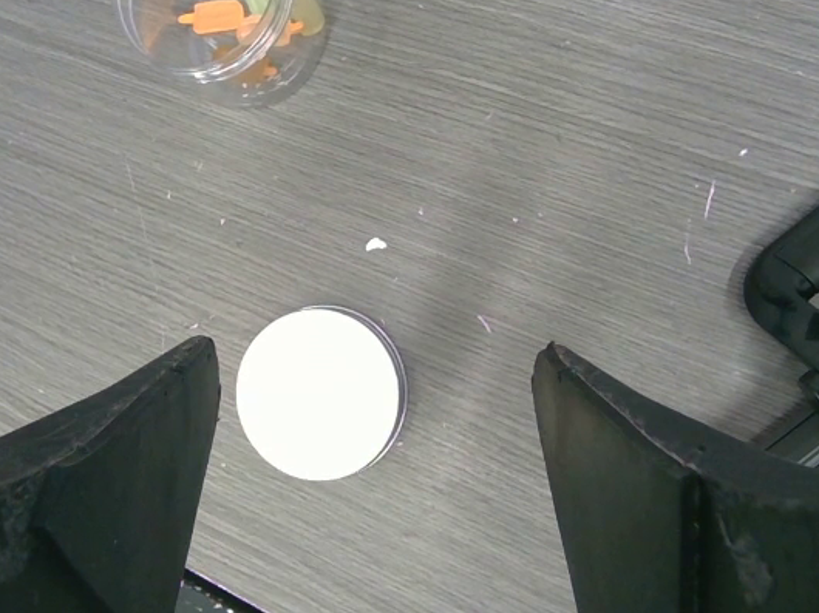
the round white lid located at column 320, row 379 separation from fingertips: 17.5 centimetres.
